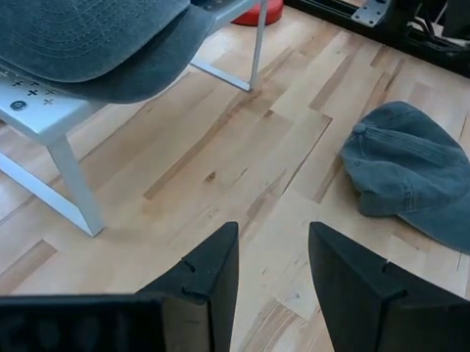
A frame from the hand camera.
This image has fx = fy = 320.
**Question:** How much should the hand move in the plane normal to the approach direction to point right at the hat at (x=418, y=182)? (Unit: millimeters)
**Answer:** right: 200, down: 80

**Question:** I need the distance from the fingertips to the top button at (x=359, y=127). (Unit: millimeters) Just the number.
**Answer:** 375

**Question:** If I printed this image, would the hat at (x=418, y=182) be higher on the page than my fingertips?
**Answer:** yes

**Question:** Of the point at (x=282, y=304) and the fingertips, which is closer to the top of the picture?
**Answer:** the fingertips

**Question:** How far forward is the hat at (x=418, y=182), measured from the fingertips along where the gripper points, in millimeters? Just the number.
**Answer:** 268

